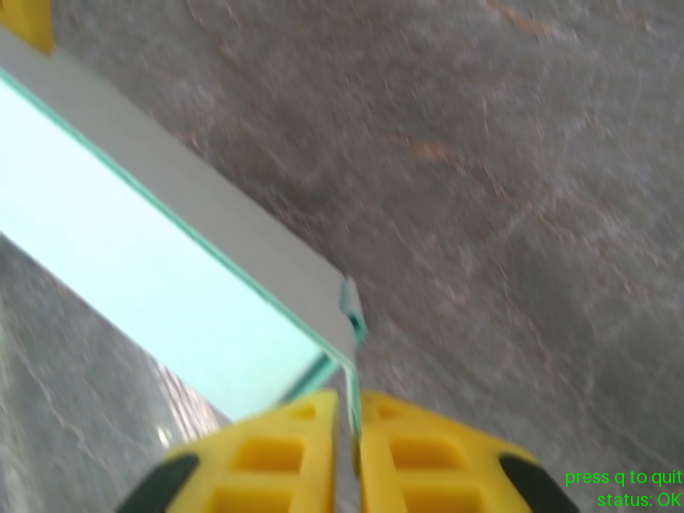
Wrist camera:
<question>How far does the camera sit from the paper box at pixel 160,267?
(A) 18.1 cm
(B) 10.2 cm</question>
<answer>(B)</answer>
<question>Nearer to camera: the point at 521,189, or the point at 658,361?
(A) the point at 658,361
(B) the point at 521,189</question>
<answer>(A)</answer>
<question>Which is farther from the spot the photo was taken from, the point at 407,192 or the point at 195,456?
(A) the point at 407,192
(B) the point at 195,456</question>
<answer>(A)</answer>
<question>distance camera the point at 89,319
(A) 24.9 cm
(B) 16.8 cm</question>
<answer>(A)</answer>
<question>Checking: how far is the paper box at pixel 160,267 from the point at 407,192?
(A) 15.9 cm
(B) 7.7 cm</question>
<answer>(A)</answer>
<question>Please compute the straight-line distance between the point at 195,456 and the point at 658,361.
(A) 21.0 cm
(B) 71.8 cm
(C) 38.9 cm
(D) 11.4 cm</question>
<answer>(A)</answer>
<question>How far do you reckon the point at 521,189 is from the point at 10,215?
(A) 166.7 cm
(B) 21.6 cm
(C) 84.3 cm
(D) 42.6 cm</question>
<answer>(B)</answer>
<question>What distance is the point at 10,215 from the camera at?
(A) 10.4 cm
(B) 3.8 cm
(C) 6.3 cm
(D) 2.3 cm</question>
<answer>(A)</answer>
